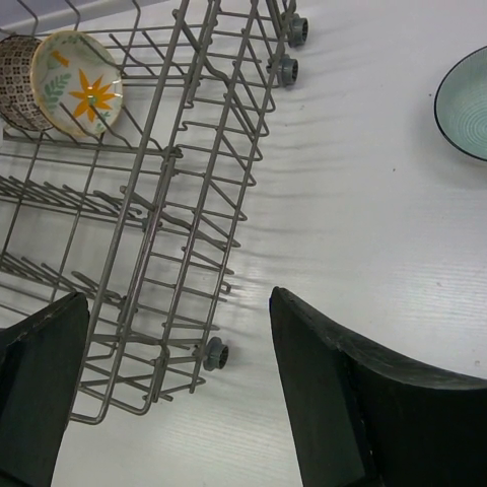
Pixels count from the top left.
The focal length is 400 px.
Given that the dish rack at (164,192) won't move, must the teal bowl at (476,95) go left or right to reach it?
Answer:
left
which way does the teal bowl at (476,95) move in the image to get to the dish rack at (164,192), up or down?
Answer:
down
